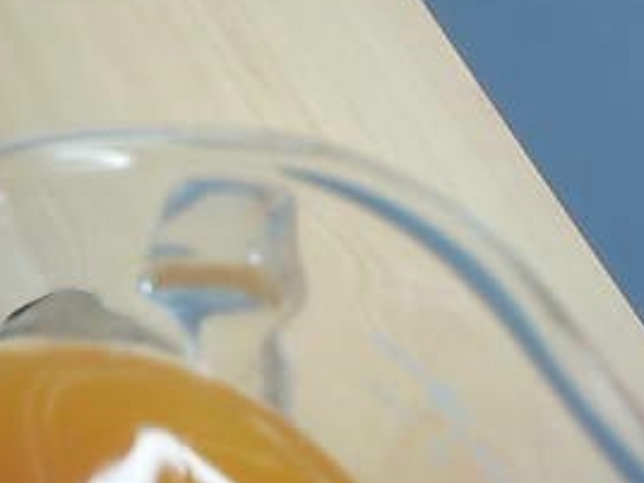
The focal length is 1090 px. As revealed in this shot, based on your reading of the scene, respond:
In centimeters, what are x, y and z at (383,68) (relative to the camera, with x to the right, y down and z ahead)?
(3.6, -10.1, 63.1)

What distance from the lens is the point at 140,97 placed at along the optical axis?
0.489 meters

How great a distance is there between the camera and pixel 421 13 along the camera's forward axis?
0.698 m

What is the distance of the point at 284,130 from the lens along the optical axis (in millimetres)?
541

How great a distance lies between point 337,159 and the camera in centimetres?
55.5

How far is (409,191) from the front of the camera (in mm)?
576

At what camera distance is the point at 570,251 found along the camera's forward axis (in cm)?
64.4

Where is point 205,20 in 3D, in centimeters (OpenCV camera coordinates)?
(-6.0, -11.3, 55.1)

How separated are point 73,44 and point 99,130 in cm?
4.9

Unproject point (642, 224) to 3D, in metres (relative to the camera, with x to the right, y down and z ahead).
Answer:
(0.480, -0.026, 1.654)

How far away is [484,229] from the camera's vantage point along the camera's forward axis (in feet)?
1.967

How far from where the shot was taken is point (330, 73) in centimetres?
59.4

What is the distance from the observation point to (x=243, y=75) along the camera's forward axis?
1.788 feet
